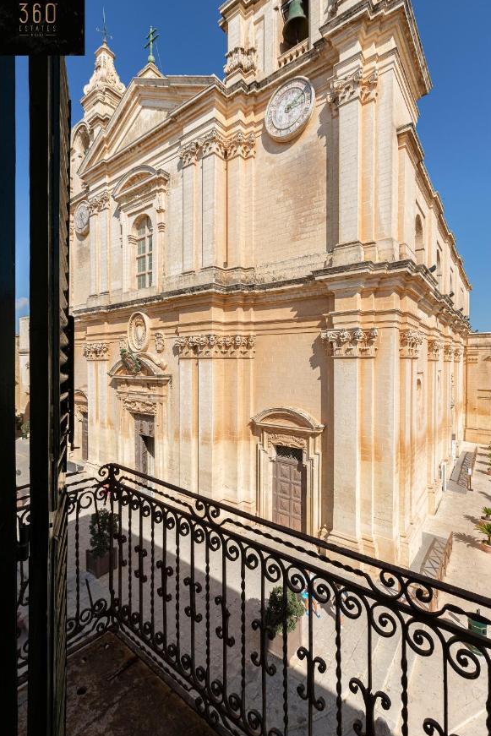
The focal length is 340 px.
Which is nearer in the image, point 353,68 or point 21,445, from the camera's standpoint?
point 353,68

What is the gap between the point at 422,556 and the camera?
29.2 ft

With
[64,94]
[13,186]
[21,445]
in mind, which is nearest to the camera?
[13,186]

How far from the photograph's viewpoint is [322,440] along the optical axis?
366 inches

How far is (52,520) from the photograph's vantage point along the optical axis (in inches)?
56.2

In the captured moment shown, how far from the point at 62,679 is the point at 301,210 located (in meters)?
10.5

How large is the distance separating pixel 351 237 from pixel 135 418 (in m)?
10.4

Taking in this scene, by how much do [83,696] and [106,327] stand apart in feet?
44.7

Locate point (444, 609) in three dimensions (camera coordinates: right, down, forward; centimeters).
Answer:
(112, 136, 190)

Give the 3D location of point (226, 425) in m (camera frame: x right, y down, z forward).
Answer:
(-0.63, 1.87, 11.01)

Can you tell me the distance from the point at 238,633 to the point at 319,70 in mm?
13666

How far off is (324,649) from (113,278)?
1450 centimetres

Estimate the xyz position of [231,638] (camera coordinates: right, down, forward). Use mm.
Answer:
(-115, 2171, 2728)

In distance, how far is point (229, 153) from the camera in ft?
35.9

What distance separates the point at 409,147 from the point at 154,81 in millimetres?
9565

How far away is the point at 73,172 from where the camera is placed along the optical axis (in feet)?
64.8

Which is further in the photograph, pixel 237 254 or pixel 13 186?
pixel 237 254

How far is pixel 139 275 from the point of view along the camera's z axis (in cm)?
1381

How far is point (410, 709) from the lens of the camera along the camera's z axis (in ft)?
16.9

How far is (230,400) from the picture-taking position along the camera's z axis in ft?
35.9

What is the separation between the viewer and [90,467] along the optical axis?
15217 mm

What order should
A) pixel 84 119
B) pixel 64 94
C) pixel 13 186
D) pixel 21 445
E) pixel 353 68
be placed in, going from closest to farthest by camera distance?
pixel 13 186 → pixel 64 94 → pixel 353 68 → pixel 84 119 → pixel 21 445
